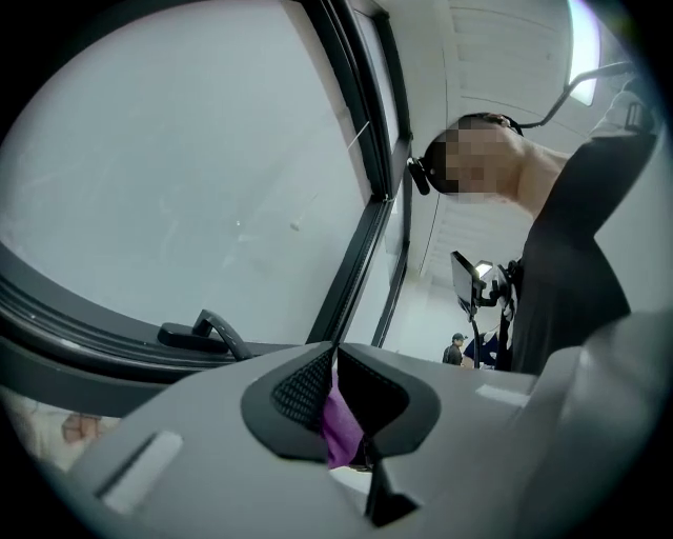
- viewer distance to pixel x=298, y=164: 32.5 centimeters.
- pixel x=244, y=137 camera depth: 20.4 centimeters.
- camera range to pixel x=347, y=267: 62.0 centimeters.
